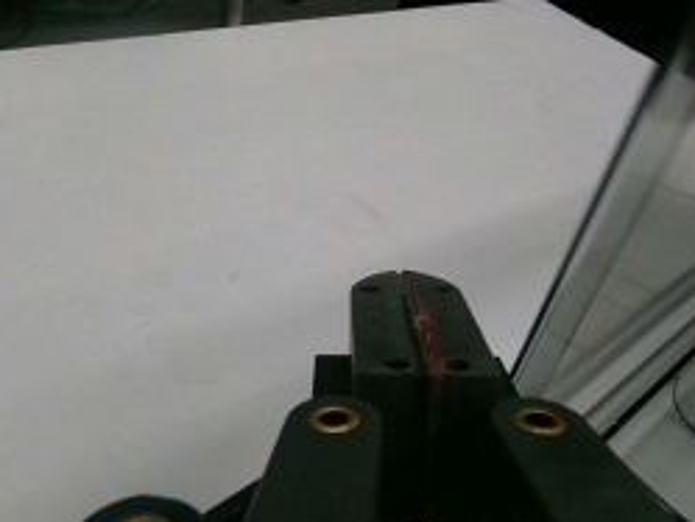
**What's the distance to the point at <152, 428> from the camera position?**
about 162 millimeters

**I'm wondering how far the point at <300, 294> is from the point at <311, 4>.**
about 1885 millimeters

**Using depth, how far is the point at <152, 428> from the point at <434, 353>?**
about 108 millimeters

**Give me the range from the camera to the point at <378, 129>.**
about 302 millimeters

